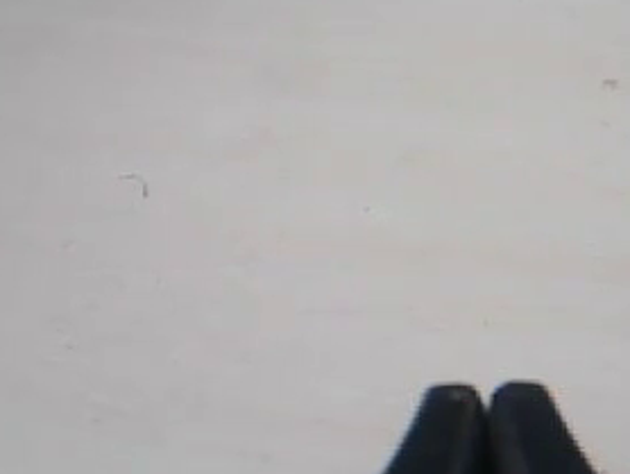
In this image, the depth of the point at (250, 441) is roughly thirty-four centimetres.
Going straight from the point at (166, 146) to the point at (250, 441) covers sixteen centimetres.
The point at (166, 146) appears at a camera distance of forty-six centimetres.
